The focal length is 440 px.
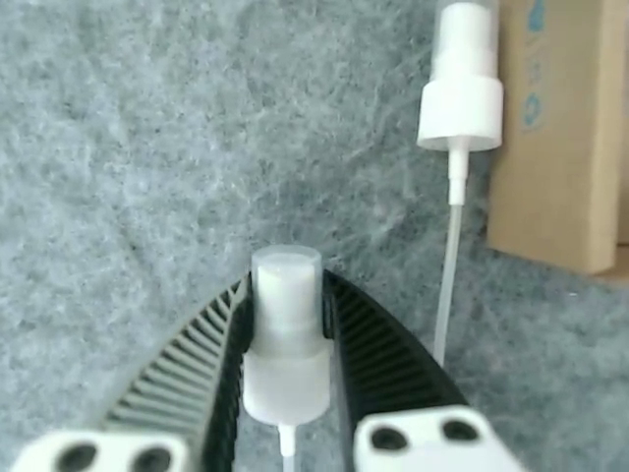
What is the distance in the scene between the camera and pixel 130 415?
0.264ft

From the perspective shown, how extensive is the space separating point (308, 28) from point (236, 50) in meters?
0.022

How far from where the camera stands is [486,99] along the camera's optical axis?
0.113 metres

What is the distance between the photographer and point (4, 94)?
0.423ft

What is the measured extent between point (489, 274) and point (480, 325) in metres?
0.016

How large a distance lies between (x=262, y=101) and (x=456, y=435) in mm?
99

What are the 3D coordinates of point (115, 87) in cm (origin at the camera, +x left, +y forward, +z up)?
(5.8, 12.9, 4.4)

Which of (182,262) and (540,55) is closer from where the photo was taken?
(540,55)

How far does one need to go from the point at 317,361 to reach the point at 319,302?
1.5cm

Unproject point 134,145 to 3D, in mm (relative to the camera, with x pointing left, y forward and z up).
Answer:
(53, 130, 28)

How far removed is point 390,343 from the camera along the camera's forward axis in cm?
9.7

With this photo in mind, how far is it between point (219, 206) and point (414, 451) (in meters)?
0.087

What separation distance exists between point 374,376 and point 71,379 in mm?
99

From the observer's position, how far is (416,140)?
131 mm

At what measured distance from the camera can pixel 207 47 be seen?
129 millimetres

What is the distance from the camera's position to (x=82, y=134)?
13.0 centimetres

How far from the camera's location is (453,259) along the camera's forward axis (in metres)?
0.134

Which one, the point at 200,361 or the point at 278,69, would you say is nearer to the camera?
the point at 200,361

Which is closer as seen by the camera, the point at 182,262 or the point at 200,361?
the point at 200,361

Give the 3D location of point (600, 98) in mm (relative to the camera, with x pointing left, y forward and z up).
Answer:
(-53, 81, 26)

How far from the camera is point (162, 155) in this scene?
13.1cm
